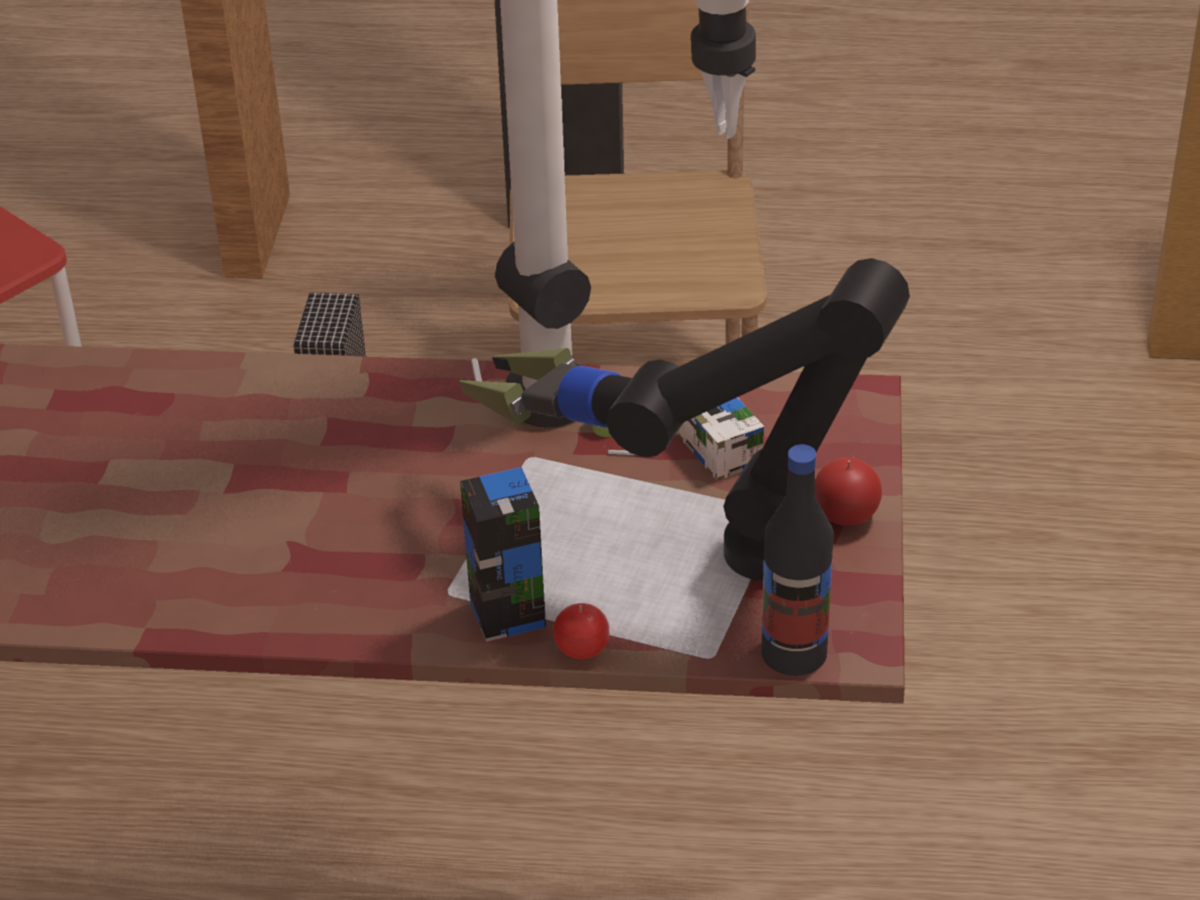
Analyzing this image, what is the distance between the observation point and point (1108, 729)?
3.852 m

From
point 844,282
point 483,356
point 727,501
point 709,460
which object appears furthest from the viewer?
point 483,356

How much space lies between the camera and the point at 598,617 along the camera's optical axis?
106.12 inches

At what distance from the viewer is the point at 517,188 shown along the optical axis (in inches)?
111.83

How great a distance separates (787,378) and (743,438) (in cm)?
20.6

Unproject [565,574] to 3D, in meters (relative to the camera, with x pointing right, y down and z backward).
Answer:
(-0.041, 0.149, -2.831)

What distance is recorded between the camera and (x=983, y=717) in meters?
3.880

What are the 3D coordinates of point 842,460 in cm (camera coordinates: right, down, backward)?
(29.4, 1.3, -286.3)

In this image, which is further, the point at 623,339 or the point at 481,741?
the point at 623,339

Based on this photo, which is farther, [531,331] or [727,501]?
[531,331]

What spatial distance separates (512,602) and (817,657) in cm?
35.5

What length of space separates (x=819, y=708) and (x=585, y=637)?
1.297 m

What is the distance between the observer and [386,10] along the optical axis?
569.4 centimetres

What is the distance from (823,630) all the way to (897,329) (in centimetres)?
209.1

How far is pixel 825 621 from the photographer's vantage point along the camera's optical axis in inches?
104.77

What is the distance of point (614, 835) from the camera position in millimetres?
3707

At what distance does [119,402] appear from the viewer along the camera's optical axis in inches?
122.21

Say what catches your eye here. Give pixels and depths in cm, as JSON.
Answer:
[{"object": "bottle", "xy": [797, 574], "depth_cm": 259.1}]
